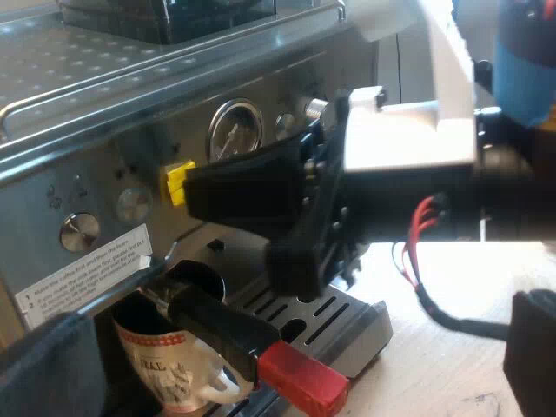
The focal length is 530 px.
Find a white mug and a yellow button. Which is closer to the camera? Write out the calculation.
White mug: pixel (174, 369), depth: about 37.1 cm
Yellow button: pixel (178, 181), depth: about 27.0 cm
Depths: 27.0 < 37.1
Closer to the camera: yellow button
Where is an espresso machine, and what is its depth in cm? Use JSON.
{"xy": [104, 104], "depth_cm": 23.3}
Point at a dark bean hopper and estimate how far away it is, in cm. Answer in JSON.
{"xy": [174, 17], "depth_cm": 30.4}
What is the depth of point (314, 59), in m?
0.325
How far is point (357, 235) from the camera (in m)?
0.236
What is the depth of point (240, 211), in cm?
25.6
